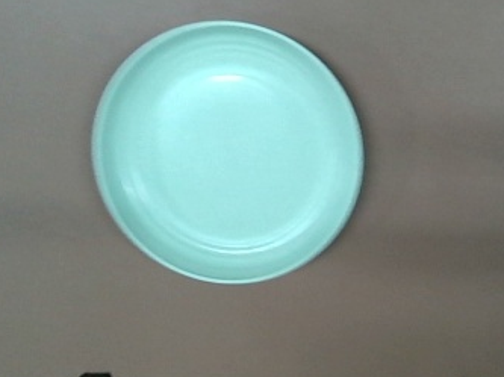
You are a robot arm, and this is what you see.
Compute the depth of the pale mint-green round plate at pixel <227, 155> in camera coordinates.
0.461 m

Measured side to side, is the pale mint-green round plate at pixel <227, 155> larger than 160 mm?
Yes

